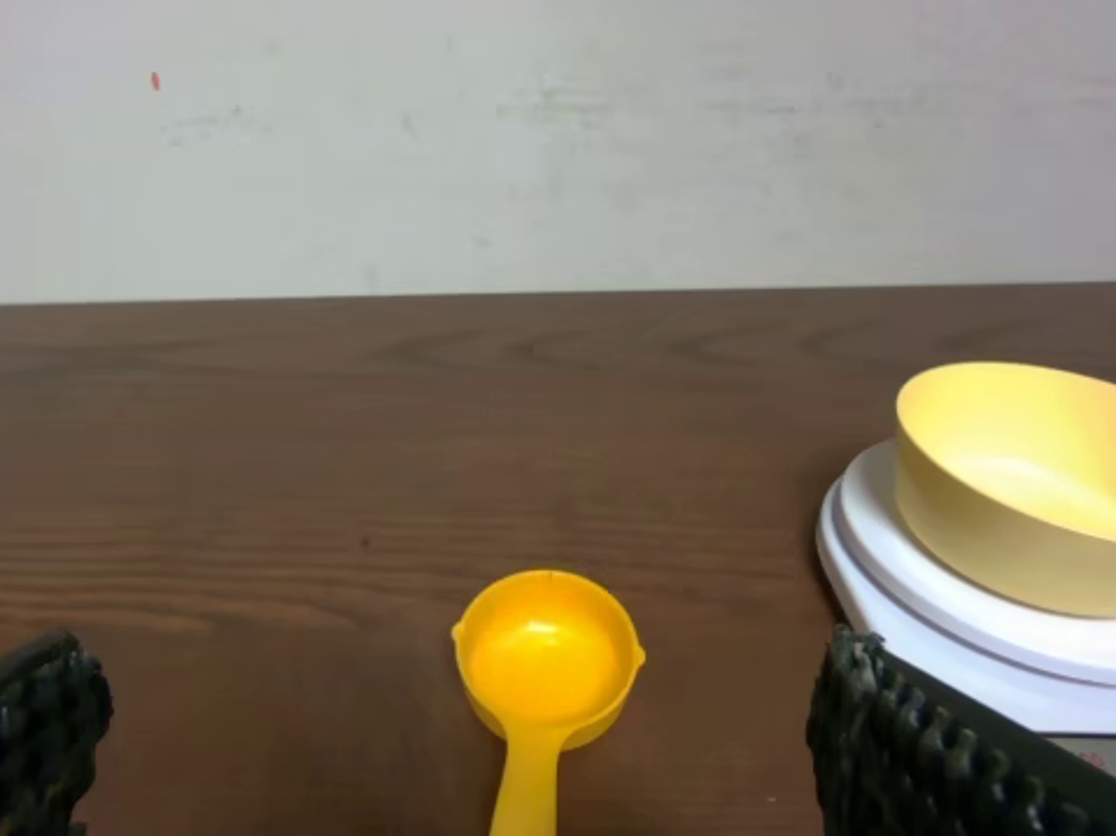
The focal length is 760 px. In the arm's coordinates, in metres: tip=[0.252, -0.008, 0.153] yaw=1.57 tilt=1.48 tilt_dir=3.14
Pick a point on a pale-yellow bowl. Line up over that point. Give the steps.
Pale-yellow bowl: at (1051, 462)
Where the gripper would land: below the picture
Gap right in the picture: about 0.255 m
Gap up in the picture: about 0.205 m
Picture right, in the arm's axes = (cos(yaw), sin(yaw)) = (cos(1.57), sin(1.57)) = (0.001, 1.000)
Picture up, in the arm's axes = (-sin(yaw), cos(yaw)) = (-1.000, 0.001)
Move = gap right * picture right + gap up * picture up = 0.255 * (0.001, 1.000) + 0.205 * (-1.000, 0.001) = (-0.205, 0.255) m
Goal = tip + move = (0.252, -0.008) + (-0.205, 0.255) = (0.047, 0.247) m
Distance to move = sqrt((-0.205)^2 + 0.255^2) = 0.327 m
Already lined up (within 0.02 m)? 0.327 >= 0.02, so no
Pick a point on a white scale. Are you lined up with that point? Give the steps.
White scale: at (1093, 681)
Where the gripper would land: below the picture
Gap right in the picture: about 0.218 m
Gap up in the picture: about 0.112 m
Picture right, in the arm's axes = (cos(yaw), sin(yaw)) = (cos(1.57), sin(1.57)) = (0.001, 1.000)
Picture up, in the arm's axes = (-sin(yaw), cos(yaw)) = (-1.000, 0.001)
Move = gap right * picture right + gap up * picture up = 0.218 * (0.001, 1.000) + 0.112 * (-1.000, 0.001) = (-0.112, 0.218) m
Goal = tip + move = (0.252, -0.008) + (-0.112, 0.218) = (0.140, 0.210) m
Distance to move = sqrt((-0.112)^2 + 0.218^2) = 0.245 m
Lined up (within 0.02 m)? 0.245 >= 0.02, so no
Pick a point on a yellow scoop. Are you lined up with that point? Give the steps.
Yellow scoop: at (548, 653)
Where the gripper would land: below the picture
Gap right in the picture: about 0.031 m
Gap up in the picture: about 0.138 m
Picture right, in the arm's axes = (cos(yaw), sin(yaw)) = (cos(1.57), sin(1.57)) = (0.001, 1.000)
Picture up, in the arm's axes = (-sin(yaw), cos(yaw)) = (-1.000, 0.001)
Move = gap right * picture right + gap up * picture up = 0.031 * (0.001, 1.000) + 0.138 * (-1.000, 0.001) = (-0.138, 0.031) m
Goal = tip + move = (0.252, -0.008) + (-0.138, 0.031) = (0.114, 0.023) m
Distance to move = sqrt((-0.138)^2 + 0.031^2) = 0.141 m
Lined up (within 0.02 m)? 0.141 >= 0.02, so no
